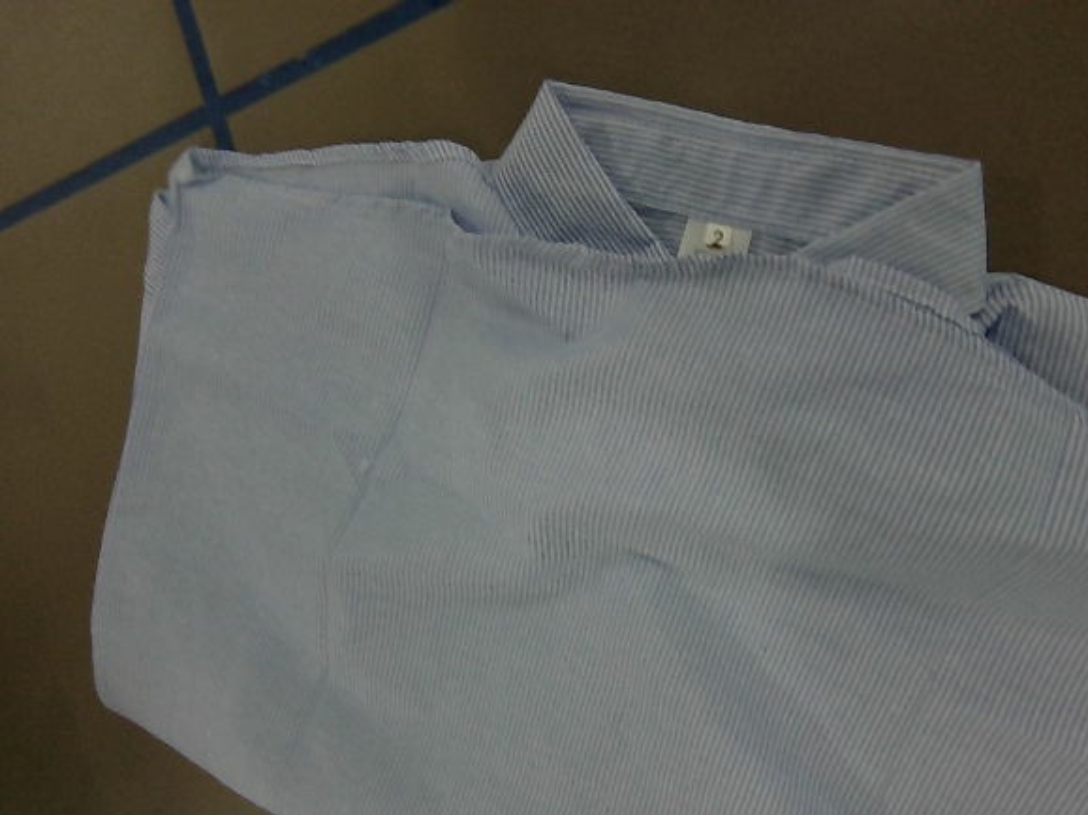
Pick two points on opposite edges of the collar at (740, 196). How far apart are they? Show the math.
Real span ~ 18.1 cm
Opposite edges: (504, 151), (985, 244)
Apparent span = sqrt((985 - 504)**2 + (244 - 151)**2) = 490 px
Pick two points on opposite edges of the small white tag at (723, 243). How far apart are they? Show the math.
Real span ~ 2.5 cm
Opposite edges: (682, 236), (747, 248)
Apparent span = sqrt((747 - 682)**2 + (248 - 236)**2) = 66 px
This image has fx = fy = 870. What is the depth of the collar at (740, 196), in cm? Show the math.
Distance from the camera = focal length * real span / apparent span = 870 * 18.1 / 490 = 32.1 cm
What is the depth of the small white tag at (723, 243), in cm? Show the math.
Distance from the camera = focal length * real span / apparent span = 870 * 2.5 / 66 = 33.0 cm
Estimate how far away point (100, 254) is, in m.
0.441
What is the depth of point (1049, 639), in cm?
30.0
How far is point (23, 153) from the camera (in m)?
0.449
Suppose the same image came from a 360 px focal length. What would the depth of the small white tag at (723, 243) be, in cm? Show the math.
Distance from the camera = focal length * real span / apparent span = 360 * 2.5 / 66 = 13.6 cm
